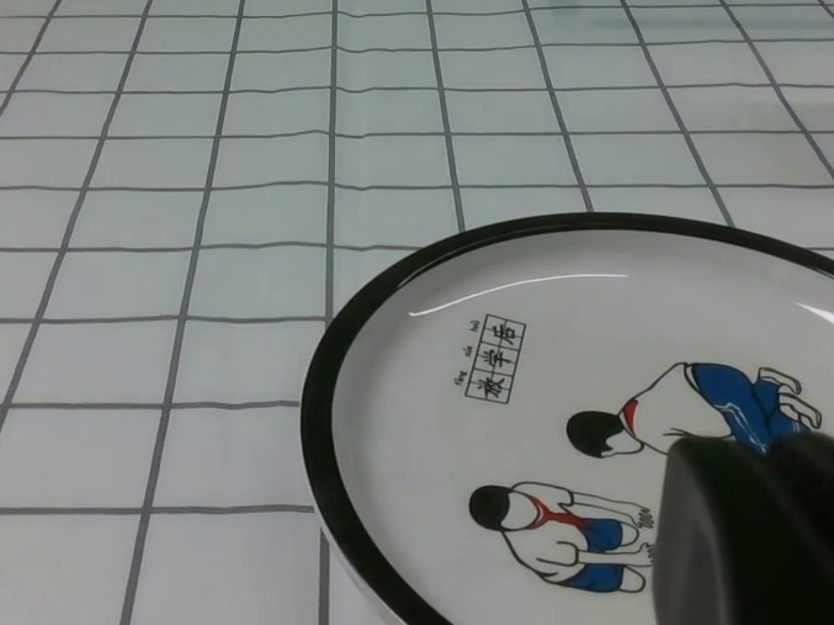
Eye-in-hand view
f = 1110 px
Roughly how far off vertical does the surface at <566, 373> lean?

Approx. 87°

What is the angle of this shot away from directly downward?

Approx. 51°

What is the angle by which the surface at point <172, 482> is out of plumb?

Approx. 90°

